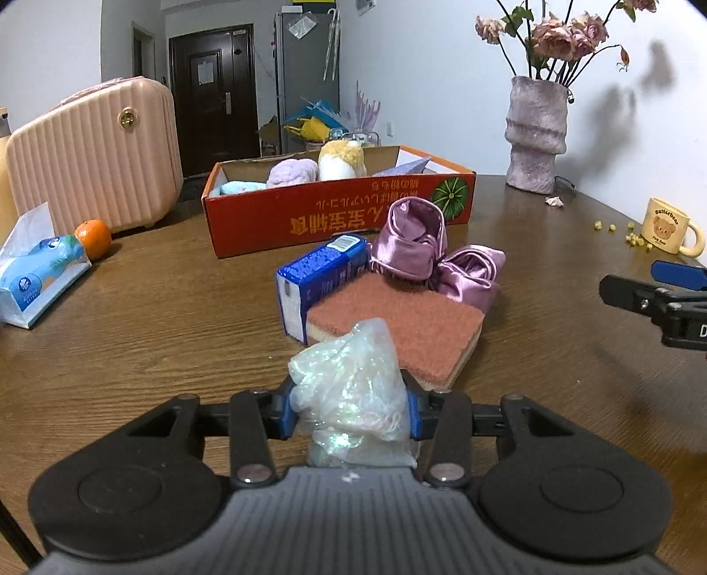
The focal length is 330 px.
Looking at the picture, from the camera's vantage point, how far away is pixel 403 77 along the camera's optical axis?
1.519 m

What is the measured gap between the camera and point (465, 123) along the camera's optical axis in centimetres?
113.6

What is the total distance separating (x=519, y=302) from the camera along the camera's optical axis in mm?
275

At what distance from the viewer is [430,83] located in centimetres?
128.8

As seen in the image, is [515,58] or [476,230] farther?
[515,58]

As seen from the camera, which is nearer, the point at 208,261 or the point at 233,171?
the point at 208,261

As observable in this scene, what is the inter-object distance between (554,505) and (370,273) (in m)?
0.216

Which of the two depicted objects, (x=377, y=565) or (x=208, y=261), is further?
(x=208, y=261)

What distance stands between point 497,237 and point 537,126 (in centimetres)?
33.2

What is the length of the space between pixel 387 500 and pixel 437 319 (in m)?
0.162

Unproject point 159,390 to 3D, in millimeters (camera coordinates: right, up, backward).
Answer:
(-133, -70, -191)

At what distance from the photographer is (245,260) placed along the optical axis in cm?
34.6

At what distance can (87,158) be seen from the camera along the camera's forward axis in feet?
1.134

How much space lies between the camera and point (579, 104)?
0.598 metres

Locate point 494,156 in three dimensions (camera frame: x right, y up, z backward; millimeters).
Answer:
(495, 464, -1028)

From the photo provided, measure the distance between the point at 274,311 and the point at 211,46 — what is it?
16.213 ft

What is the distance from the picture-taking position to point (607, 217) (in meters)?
0.513

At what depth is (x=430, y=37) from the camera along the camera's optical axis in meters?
1.162

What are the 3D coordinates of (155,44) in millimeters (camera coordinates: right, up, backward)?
(-2424, 3023, -2683)

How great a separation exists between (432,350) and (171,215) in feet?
1.651

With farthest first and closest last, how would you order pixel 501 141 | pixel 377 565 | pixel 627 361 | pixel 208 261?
1. pixel 501 141
2. pixel 208 261
3. pixel 627 361
4. pixel 377 565

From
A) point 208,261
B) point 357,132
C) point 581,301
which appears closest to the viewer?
point 581,301

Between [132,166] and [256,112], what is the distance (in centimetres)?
452.4
